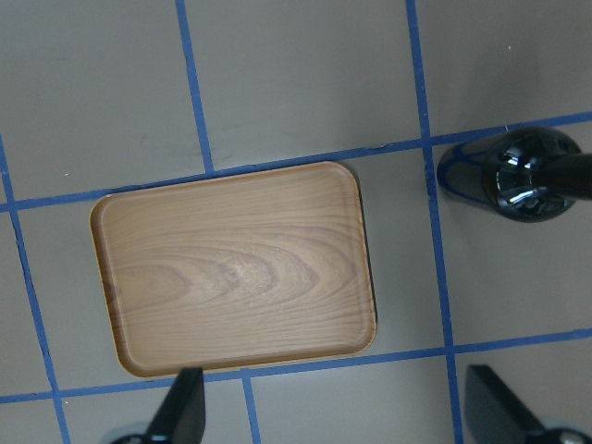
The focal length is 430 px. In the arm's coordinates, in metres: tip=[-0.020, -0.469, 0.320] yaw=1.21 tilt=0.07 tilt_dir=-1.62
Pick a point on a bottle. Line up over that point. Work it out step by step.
Bottle: at (527, 173)
Where the gripper would land: (329, 237)
Offset right in the image ~ 0.138 m
Offset up in the image ~ 0.072 m
Image right, in the arm's axes = (cos(yaw), sin(yaw)) = (cos(1.21), sin(1.21)) = (0.353, 0.936)
Image up, in the arm's axes = (-sin(yaw), cos(yaw)) = (-0.936, 0.353)
Move = offset right * image right + offset up * image up = 0.138 * (0.353, 0.936) + 0.072 * (-0.936, 0.353) = (-0.019, 0.155) m
Target = tip + move = (-0.020, -0.469) + (-0.019, 0.155) = (-0.039, -0.314) m
Length of the move = sqrt((-0.019)**2 + 0.155**2) = 0.156 m
Lined up before the move (within 0.02 m)? 0.156 >= 0.02, so no
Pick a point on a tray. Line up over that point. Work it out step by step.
Tray: at (237, 270)
Where the gripper would land: (329, 237)
Offset right in the image ~ -0.107 m
Offset up in the image ~ -0.038 m
Image right, in the arm's axes = (cos(yaw), sin(yaw)) = (cos(1.21), sin(1.21)) = (0.353, 0.936)
Image up, in the arm's axes = (-sin(yaw), cos(yaw)) = (-0.936, 0.353)
Move = offset right * image right + offset up * image up = -0.107 * (0.353, 0.936) + (-0.038) * (-0.936, 0.353) = (-0.002, -0.114) m
Target = tip + move = (-0.020, -0.469) + (-0.002, -0.114) = (-0.022, -0.583) m
Length of the move = sqrt((-0.002)**2 + (-0.114)**2) = 0.114 m
Lined up before the move (within 0.02 m)? 0.114 >= 0.02, so no
